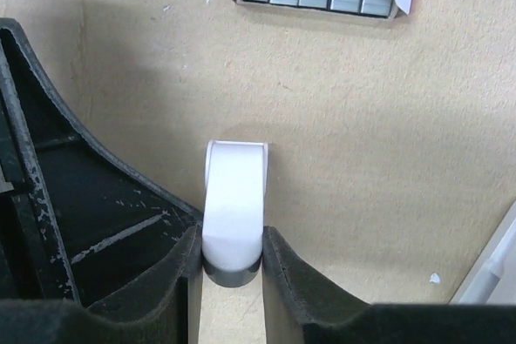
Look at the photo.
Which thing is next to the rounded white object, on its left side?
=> A large black object with scuffed edges is next to it on the left.
How long do you think the rounded white stapler at pixel (235, 191) is? No need to be exact.
=> 6 centimeters
Please work out how wide the rounded white stapler at pixel (235, 191) is. No need to be exact.
=> 2 centimeters
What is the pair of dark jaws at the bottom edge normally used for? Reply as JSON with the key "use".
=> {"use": "grasping and holding objects"}
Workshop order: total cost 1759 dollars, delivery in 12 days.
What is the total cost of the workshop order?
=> The total cost of the workshop order is 1759 dollars.
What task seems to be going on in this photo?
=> A gripper seems to be picking up or putting down a small white object.
